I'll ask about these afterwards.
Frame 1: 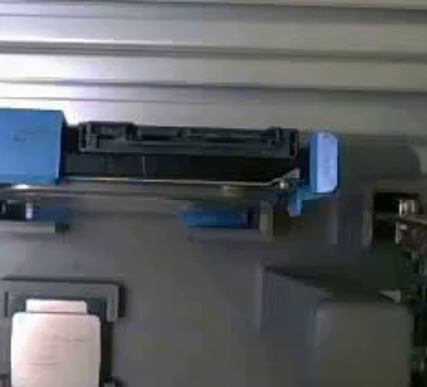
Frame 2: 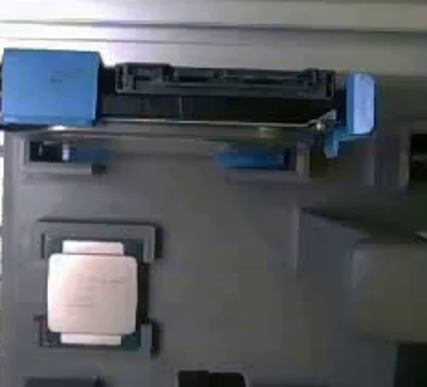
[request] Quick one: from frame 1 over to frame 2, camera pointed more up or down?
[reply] down
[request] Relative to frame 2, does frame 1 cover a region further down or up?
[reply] up
